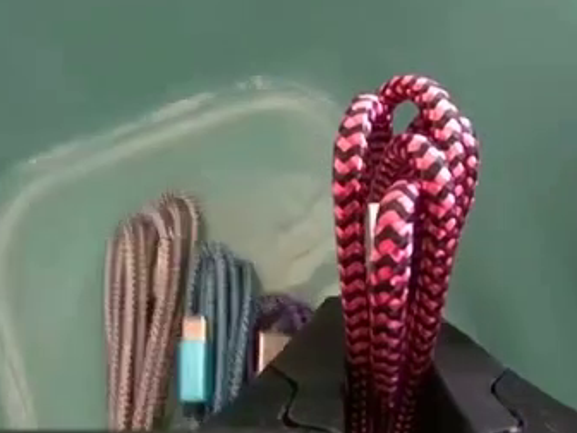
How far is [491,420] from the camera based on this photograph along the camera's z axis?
0.060 metres

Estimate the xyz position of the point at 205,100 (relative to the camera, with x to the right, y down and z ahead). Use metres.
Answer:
(-0.032, -0.045, 0.219)

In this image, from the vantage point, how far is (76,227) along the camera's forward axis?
208 mm

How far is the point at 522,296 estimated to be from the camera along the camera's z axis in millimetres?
176

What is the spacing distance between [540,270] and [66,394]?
160mm

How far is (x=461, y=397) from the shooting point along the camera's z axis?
0.213ft

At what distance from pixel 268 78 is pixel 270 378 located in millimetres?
164

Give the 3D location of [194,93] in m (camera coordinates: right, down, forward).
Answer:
(-0.036, -0.048, 0.219)

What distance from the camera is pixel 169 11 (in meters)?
0.199

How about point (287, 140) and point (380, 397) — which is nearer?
point (380, 397)

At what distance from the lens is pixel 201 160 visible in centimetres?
21.2

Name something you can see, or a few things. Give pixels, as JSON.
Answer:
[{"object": "folded magenta-and-black braided USB-C cable", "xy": [400, 205]}]

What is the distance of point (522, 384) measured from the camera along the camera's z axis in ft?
0.225

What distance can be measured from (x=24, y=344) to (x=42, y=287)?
20 mm

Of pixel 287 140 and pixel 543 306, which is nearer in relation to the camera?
pixel 543 306

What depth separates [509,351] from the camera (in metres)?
0.176
